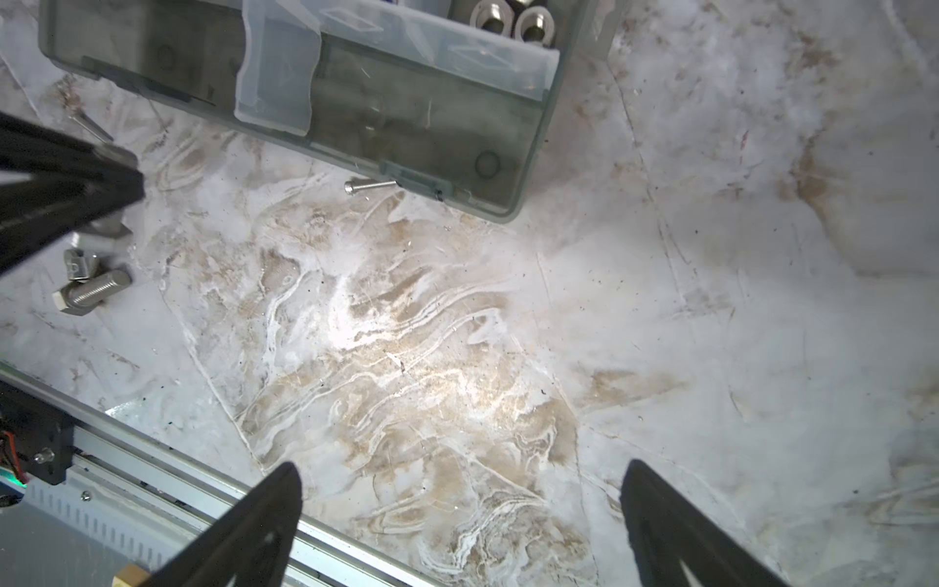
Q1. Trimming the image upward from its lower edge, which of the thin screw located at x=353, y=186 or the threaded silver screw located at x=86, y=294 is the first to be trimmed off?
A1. the threaded silver screw

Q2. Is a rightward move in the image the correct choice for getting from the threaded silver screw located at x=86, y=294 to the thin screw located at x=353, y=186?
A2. yes

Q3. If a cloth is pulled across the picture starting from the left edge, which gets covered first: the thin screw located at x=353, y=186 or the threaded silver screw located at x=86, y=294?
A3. the threaded silver screw

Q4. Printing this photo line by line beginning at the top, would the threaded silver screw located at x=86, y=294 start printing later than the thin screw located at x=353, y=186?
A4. yes

